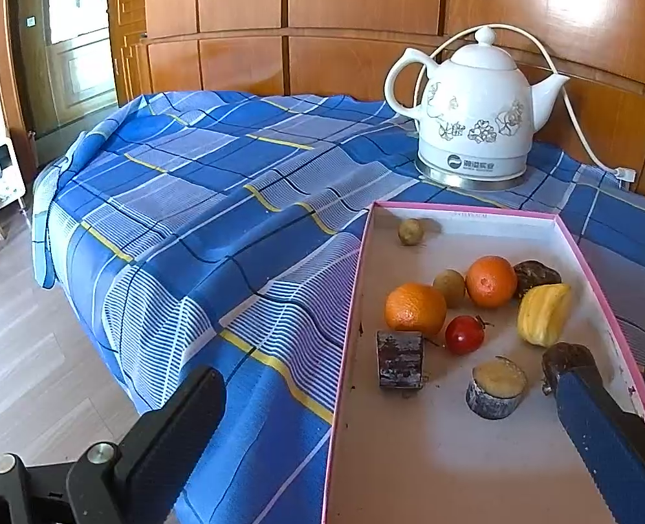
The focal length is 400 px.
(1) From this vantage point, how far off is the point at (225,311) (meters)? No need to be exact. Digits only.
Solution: 0.30
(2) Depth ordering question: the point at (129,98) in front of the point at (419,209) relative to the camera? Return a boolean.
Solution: false
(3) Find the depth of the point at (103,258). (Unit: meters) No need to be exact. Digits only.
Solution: 0.39
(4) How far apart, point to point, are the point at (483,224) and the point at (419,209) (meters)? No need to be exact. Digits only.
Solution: 0.07
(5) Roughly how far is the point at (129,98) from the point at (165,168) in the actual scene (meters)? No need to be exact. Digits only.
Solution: 2.25
